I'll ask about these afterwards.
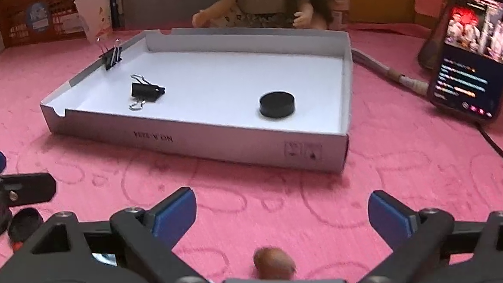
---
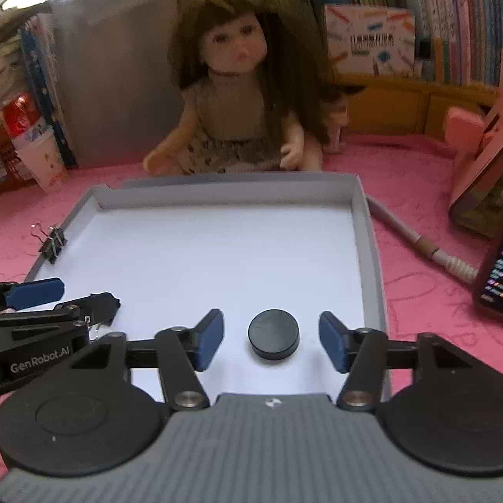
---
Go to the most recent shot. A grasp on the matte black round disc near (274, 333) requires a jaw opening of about 3.4 centimetres.
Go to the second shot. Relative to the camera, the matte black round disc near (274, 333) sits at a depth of 18.1 centimetres.
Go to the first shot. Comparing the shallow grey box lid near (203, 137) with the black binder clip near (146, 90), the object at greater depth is the black binder clip.
